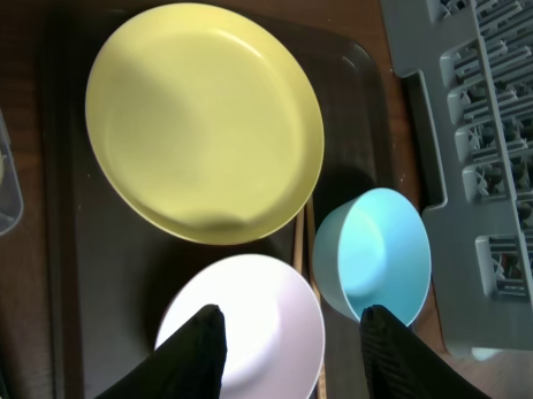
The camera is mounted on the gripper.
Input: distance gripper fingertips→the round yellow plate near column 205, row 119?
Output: approximately 232 mm
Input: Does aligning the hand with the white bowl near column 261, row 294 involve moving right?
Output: no
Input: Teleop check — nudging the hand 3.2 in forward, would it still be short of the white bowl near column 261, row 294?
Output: yes
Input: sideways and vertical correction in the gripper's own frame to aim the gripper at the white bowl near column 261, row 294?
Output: 24 mm to the left / 134 mm down
